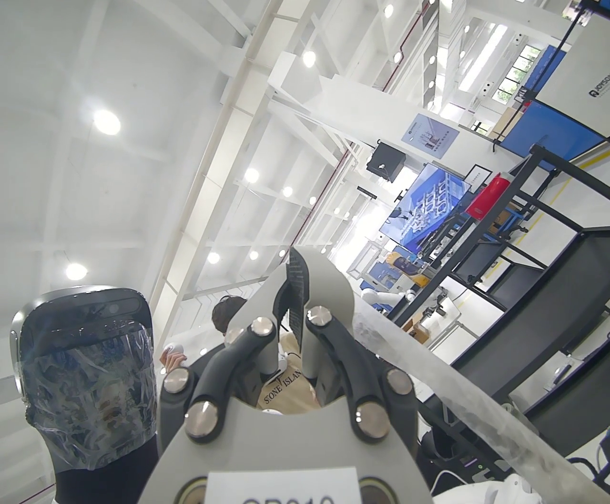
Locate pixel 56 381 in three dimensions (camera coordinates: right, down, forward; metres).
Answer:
(-0.258, 0.137, 0.229)

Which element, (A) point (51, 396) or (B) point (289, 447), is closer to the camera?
(B) point (289, 447)

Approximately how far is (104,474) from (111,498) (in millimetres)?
31

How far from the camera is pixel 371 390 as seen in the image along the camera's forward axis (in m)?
0.063

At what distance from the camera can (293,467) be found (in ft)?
0.165

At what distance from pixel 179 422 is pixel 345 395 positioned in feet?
0.152

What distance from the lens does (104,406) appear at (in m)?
0.252

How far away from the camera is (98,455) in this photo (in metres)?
0.238

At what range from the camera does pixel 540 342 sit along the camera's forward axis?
0.586 m

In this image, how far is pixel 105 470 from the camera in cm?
24.5

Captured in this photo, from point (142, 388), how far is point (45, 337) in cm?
12.7

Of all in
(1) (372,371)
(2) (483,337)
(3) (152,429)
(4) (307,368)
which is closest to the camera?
(1) (372,371)

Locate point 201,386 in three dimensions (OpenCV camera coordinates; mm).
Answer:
(-27, 38, 65)

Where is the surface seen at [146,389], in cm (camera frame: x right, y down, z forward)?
(-19.9, 17.9, 29.7)

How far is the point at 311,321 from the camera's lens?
0.274 ft

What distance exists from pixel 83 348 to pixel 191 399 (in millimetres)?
291

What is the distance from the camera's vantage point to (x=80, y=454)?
0.228 metres

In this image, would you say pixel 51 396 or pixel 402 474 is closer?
pixel 402 474

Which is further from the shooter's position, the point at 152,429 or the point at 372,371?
the point at 152,429

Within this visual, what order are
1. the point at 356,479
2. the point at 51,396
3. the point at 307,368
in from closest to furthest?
1. the point at 356,479
2. the point at 307,368
3. the point at 51,396

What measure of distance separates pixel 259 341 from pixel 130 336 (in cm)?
31.4

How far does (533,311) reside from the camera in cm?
71.7

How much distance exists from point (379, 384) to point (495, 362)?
3.209 ft
